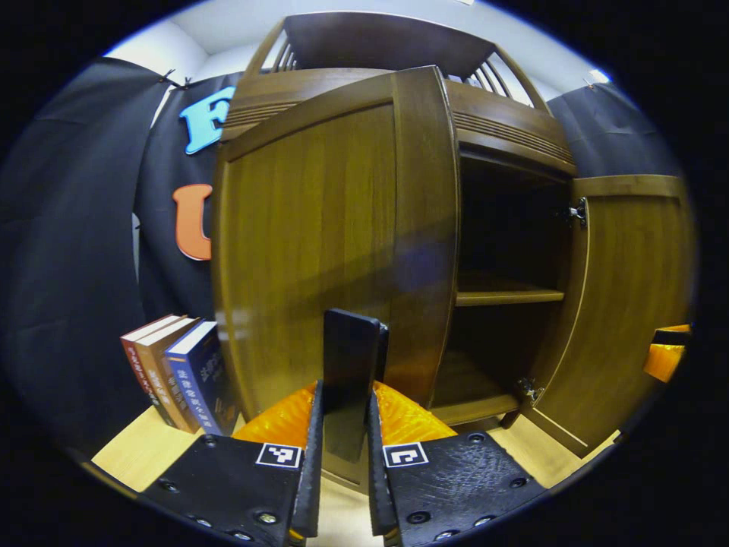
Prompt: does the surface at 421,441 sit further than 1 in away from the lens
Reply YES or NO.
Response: YES

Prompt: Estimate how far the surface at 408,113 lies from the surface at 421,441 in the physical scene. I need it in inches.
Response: 7.4

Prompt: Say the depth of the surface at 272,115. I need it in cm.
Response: 23.5

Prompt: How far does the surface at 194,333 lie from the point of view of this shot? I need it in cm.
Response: 35.5

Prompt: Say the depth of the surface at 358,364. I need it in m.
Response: 0.109

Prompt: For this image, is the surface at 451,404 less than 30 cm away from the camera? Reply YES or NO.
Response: NO

